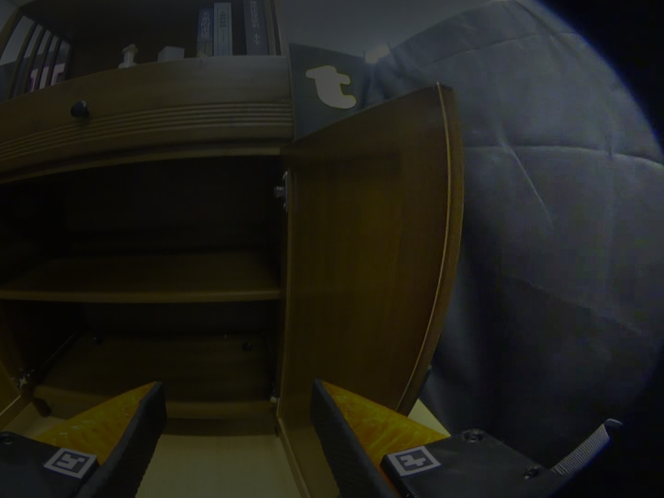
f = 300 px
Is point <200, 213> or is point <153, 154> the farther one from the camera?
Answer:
point <200, 213>
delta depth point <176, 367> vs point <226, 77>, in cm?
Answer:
20.6 centimetres
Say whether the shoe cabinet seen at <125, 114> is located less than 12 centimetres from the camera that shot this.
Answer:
nope
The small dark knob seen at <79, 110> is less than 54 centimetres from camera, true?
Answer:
yep
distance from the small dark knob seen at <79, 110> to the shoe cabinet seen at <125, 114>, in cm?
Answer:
6.8 centimetres
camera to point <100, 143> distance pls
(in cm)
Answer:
26.7 centimetres
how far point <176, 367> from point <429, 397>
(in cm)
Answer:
85.4 centimetres
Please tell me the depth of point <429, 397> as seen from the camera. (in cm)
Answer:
90.1 centimetres
